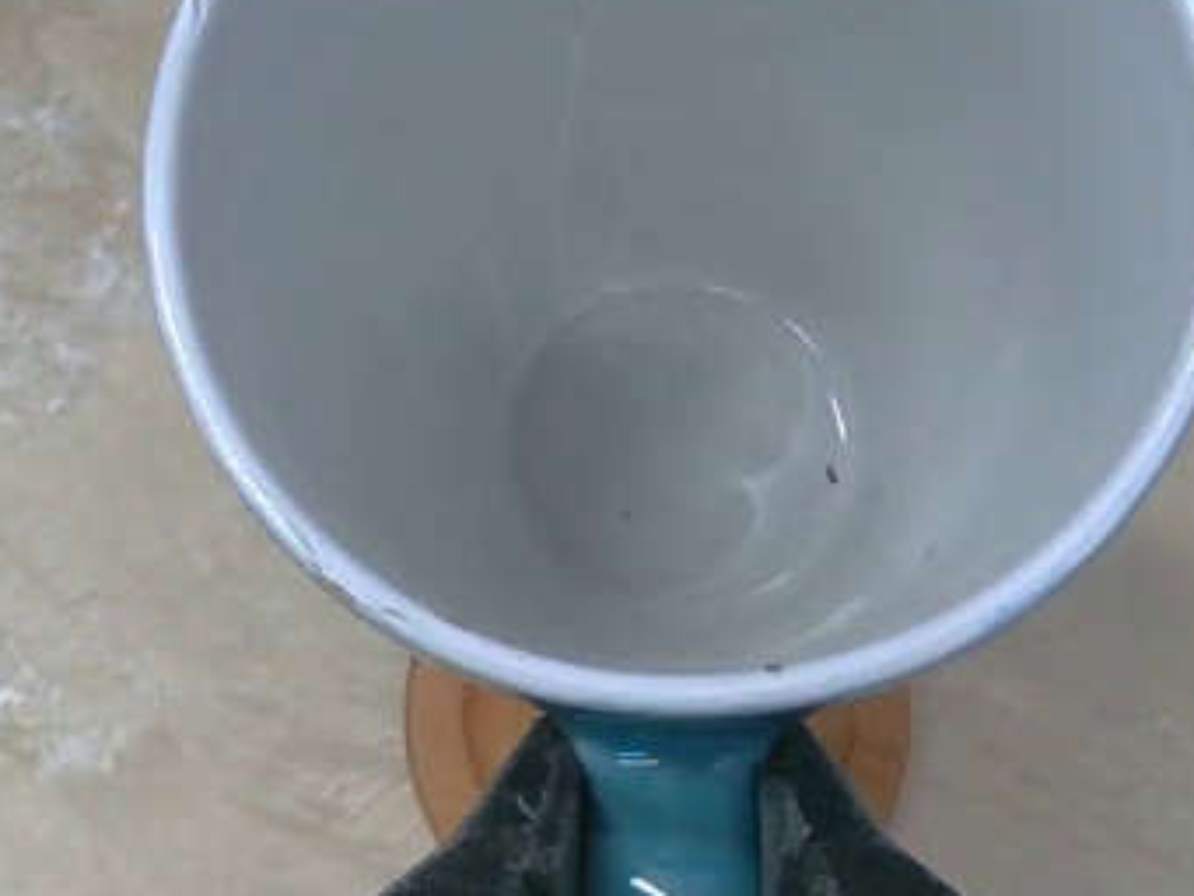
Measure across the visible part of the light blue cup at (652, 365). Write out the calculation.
Physical span ~ 7.3 cm
Endpoints: (162, 64), (1036, 601)
Span in pixels = sqrt((1036 - 162)**2 + (601 - 64)**2) = 1026 px
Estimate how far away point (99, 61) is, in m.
0.294
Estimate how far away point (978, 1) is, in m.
0.130
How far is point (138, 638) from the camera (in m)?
0.271
